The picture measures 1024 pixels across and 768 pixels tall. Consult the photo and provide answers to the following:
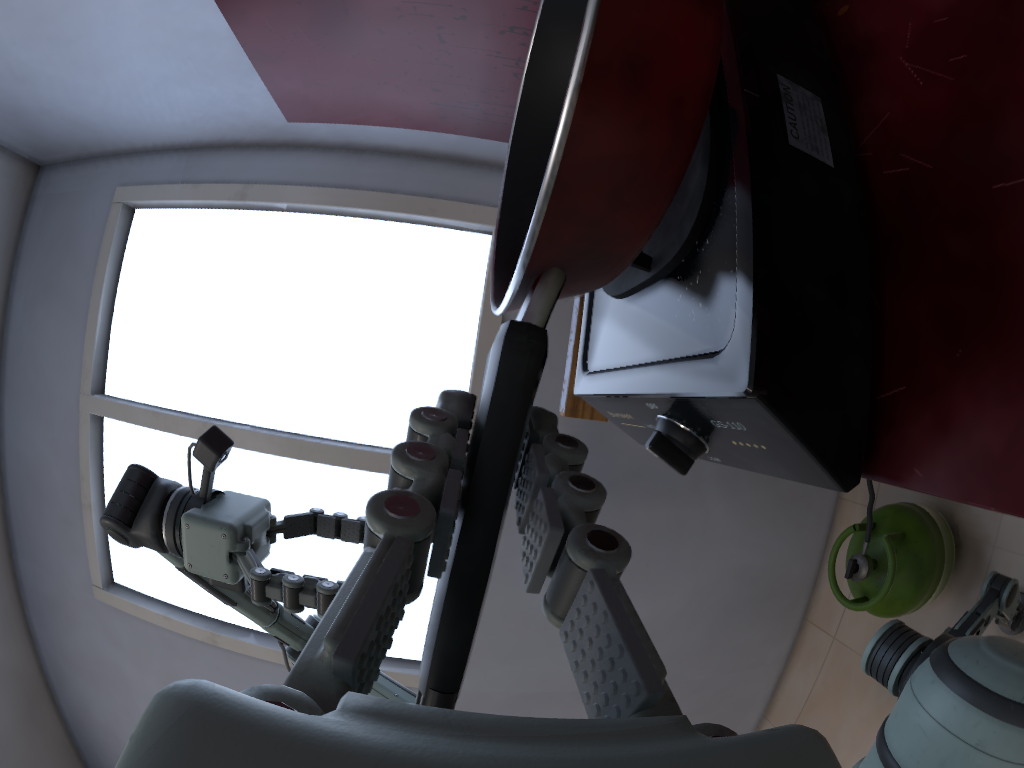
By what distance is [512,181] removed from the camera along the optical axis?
292 mm

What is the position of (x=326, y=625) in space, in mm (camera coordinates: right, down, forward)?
(-31, 40, 62)

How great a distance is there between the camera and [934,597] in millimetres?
576

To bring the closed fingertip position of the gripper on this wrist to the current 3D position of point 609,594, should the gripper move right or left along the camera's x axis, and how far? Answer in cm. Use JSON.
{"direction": "right", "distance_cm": 2.5}

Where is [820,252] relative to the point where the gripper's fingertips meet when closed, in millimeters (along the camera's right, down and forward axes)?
(179, -96, 55)

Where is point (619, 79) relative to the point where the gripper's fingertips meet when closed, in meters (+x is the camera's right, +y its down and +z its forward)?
(0.033, -0.098, -0.056)

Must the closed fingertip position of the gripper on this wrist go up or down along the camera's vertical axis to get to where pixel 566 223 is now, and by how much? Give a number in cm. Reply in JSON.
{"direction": "up", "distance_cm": 6.9}

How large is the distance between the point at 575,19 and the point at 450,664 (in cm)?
34.3

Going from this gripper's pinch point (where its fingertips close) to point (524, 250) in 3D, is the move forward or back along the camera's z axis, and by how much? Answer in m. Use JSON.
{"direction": "back", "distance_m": 0.018}

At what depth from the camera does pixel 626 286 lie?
0.369 metres

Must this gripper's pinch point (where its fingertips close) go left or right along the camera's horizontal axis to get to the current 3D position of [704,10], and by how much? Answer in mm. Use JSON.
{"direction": "right", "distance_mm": 62}

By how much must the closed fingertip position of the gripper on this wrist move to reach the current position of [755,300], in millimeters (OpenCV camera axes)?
(125, -63, 46)

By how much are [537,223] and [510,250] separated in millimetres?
157

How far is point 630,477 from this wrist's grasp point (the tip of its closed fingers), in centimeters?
86.8

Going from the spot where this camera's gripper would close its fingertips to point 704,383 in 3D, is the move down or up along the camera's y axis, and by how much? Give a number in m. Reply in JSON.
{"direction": "up", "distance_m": 0.022}

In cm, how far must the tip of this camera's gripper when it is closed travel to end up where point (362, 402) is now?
83.7

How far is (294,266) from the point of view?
894 millimetres

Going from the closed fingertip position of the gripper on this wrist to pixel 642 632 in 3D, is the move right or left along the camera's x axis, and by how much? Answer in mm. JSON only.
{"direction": "right", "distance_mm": 30}

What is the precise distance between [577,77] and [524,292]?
8.1 centimetres

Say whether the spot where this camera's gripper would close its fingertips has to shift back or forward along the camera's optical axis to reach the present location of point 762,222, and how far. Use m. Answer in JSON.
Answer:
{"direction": "forward", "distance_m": 0.048}
